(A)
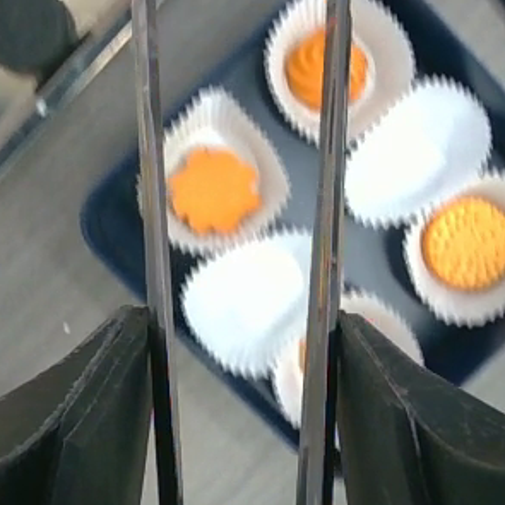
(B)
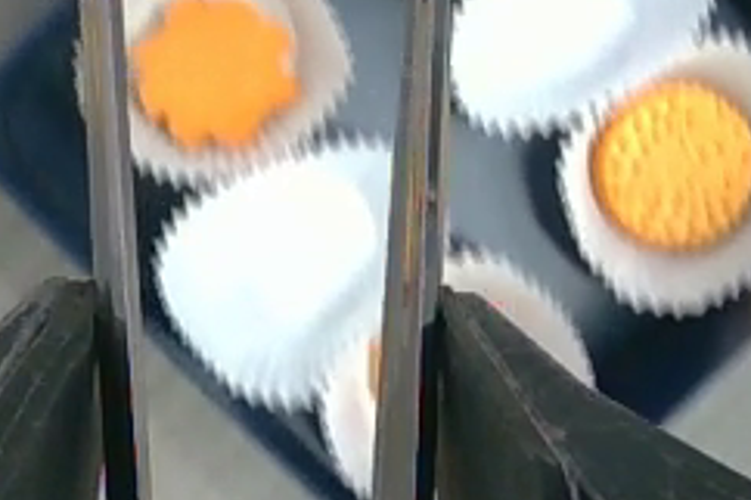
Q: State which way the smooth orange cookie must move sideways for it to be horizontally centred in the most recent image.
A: left
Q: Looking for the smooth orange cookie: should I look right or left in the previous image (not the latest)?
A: right
